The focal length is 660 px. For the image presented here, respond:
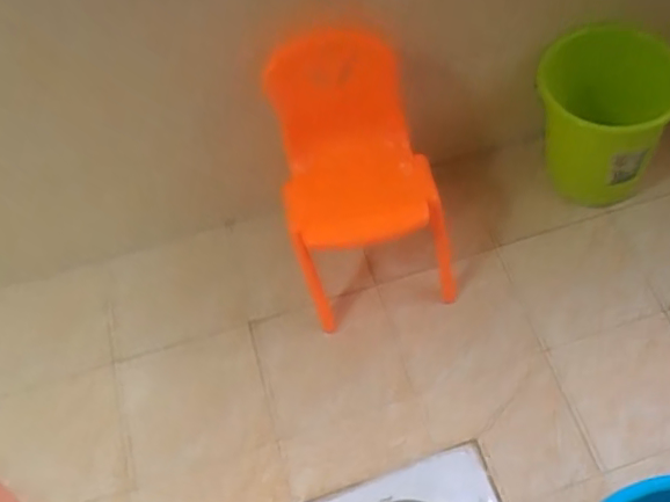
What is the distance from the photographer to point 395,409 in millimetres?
1341

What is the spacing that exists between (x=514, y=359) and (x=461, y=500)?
318 millimetres

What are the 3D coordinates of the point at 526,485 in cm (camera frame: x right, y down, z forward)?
(37.4, 46.2, 119.5)

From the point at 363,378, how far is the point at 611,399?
1.732 feet

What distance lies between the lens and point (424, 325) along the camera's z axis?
4.671 ft

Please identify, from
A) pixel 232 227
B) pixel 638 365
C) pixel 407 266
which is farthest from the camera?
pixel 232 227

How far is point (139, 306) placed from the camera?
1.738 m

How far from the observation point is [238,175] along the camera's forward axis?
61.36 inches

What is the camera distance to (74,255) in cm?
171.6

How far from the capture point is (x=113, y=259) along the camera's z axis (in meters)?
1.732

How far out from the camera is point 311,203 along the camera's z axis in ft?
4.751

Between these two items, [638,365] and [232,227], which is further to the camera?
[232,227]

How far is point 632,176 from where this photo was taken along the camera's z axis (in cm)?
146.3

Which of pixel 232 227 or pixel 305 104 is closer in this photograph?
pixel 305 104

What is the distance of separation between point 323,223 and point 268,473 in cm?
52.6

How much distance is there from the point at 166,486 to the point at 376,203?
700mm

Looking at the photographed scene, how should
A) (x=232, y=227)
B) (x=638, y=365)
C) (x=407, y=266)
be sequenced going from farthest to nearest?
(x=232, y=227)
(x=407, y=266)
(x=638, y=365)

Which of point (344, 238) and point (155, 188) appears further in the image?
point (155, 188)

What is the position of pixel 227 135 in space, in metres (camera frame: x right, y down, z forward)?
(-0.205, -0.228, 1.509)

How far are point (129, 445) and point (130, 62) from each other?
755 mm

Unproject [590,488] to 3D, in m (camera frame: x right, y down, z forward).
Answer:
(0.498, 0.468, 1.168)

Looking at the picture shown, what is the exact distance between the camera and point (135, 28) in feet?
4.593

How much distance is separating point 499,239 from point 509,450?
52.4 centimetres
